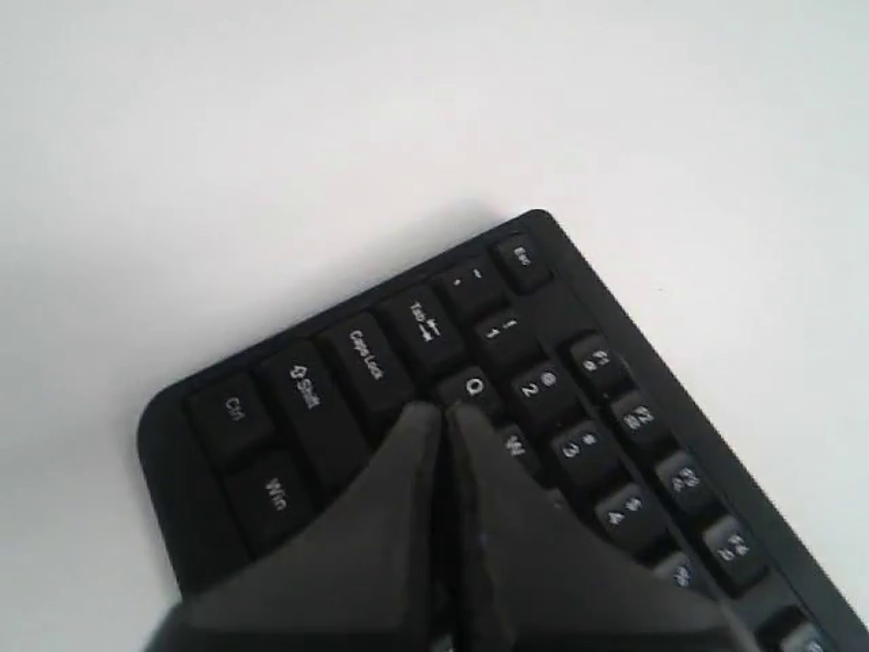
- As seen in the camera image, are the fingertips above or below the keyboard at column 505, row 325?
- Below
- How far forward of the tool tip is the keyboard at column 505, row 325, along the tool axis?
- Approximately 8 cm
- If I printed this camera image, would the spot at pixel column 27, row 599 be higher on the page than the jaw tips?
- No
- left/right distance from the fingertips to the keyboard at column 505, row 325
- 2 cm right
